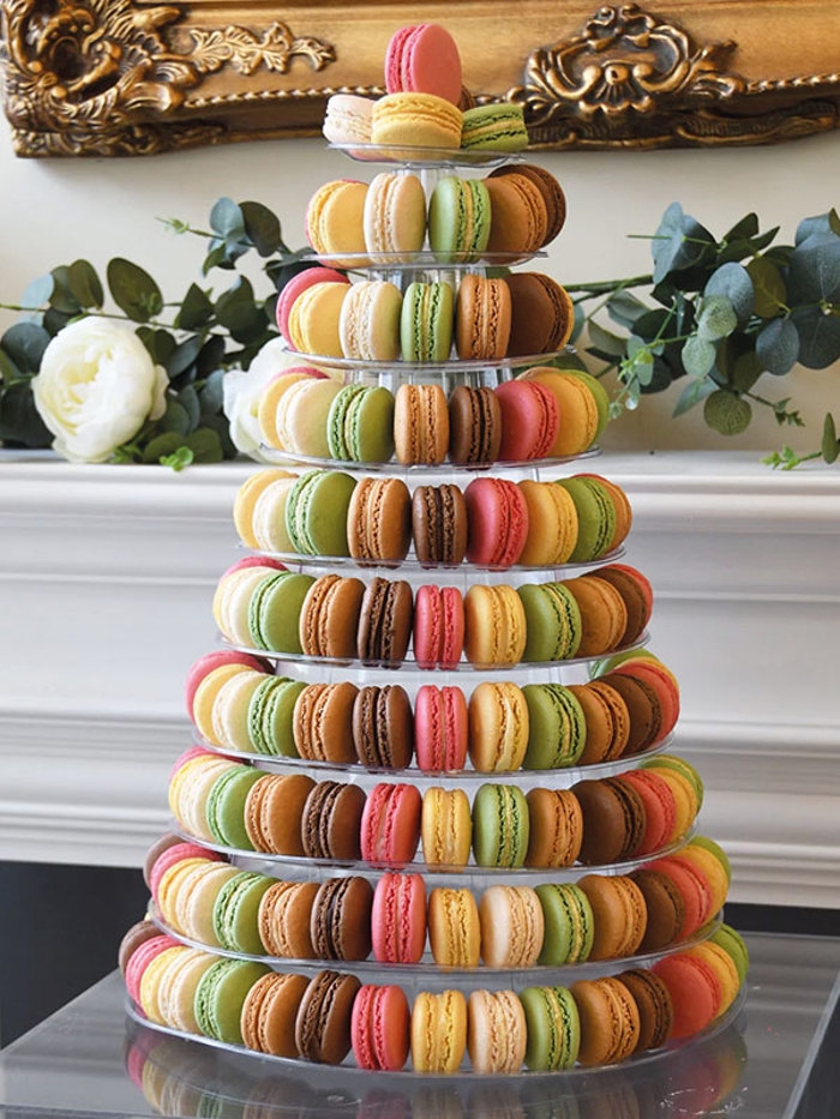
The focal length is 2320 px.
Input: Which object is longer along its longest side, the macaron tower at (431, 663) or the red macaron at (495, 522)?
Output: The macaron tower
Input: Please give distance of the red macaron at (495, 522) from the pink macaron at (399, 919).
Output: 20.2 cm
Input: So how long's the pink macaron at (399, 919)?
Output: 4.3 cm
